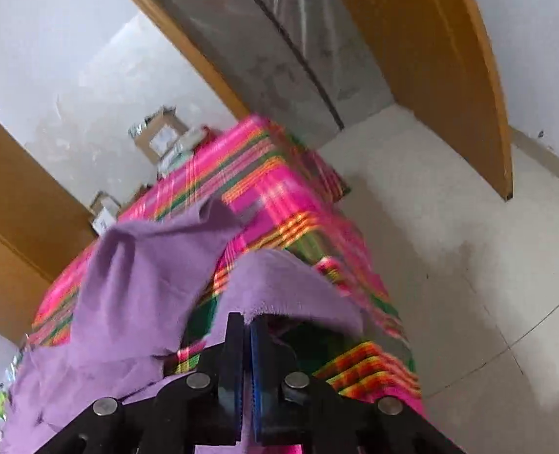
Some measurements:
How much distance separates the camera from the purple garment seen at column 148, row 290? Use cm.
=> around 23.9 cm
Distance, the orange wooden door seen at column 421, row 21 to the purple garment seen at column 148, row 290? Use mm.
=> around 1065 mm
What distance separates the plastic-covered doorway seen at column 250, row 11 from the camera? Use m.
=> around 1.253 m
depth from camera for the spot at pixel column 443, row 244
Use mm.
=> around 917 mm
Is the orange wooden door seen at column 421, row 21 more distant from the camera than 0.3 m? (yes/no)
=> yes
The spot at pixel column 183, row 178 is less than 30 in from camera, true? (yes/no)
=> yes
